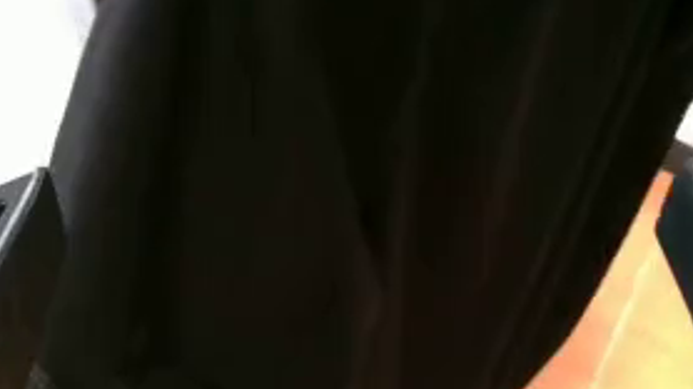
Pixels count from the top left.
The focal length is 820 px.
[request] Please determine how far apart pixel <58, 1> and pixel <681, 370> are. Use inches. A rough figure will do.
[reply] Close to 47 inches.
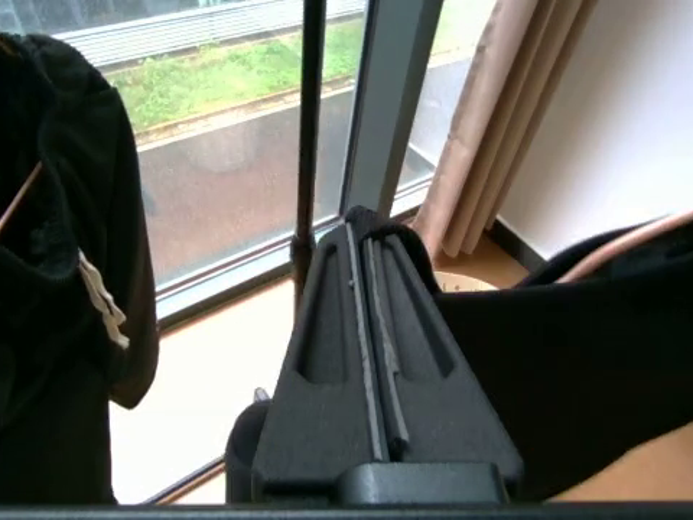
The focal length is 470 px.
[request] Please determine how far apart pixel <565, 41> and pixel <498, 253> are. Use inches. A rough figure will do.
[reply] Close to 30 inches.
